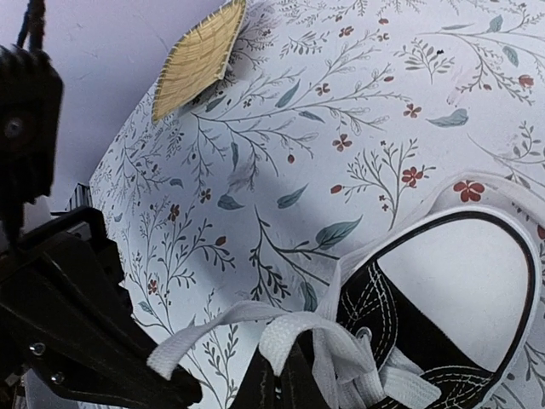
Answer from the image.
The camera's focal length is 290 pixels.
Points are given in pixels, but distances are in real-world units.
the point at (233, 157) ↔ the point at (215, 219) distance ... 2 inches
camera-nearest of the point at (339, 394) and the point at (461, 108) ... the point at (339, 394)
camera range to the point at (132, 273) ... 11 inches
